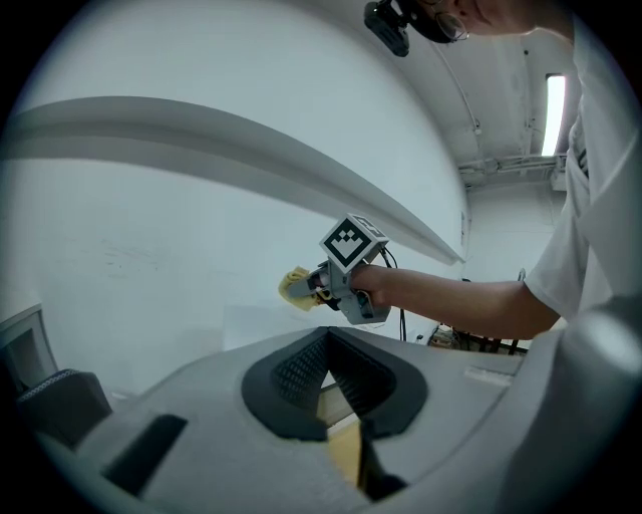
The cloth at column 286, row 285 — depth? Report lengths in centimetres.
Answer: 28.2 centimetres.
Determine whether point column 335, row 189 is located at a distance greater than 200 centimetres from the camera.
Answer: No.
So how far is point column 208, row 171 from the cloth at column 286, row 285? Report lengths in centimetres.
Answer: 49.5 centimetres.
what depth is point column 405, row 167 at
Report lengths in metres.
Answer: 0.774 metres.
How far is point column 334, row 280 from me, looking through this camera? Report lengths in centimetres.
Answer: 21.1 centimetres.
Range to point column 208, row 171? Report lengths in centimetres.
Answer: 40.7 centimetres.
